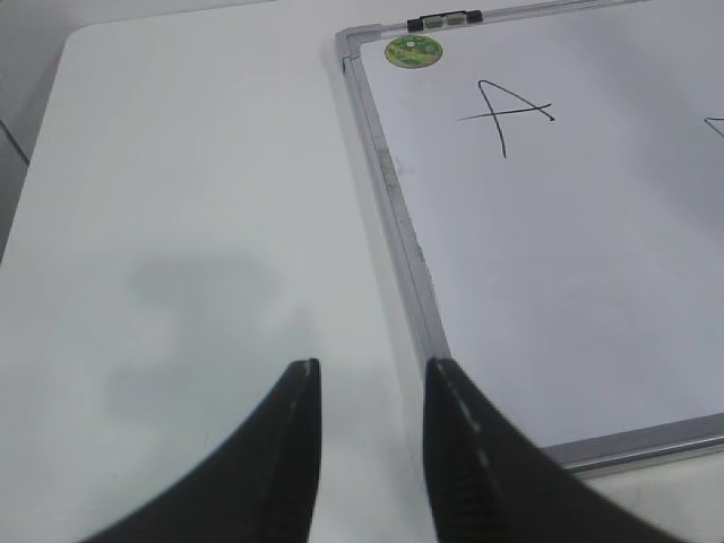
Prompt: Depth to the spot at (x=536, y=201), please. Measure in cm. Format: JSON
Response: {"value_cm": 43.2}

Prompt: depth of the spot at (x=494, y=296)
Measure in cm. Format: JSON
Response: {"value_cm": 38.0}

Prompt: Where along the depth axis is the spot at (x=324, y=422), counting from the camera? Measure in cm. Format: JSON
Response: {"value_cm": 33.2}

